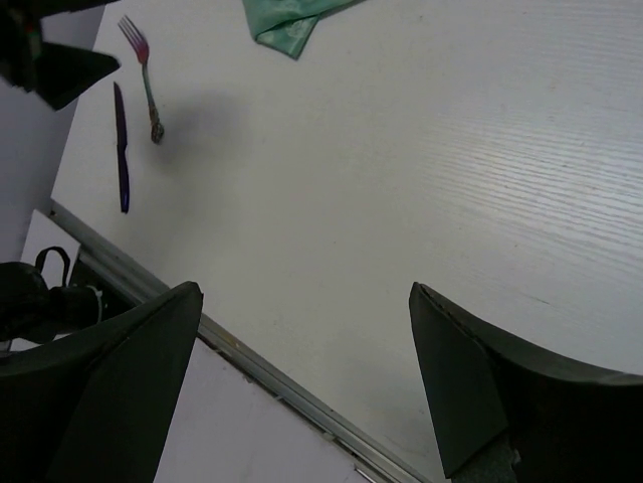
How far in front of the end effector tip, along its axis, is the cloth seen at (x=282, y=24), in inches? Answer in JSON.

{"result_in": 14.2}

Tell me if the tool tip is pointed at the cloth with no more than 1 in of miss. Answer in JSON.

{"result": false}

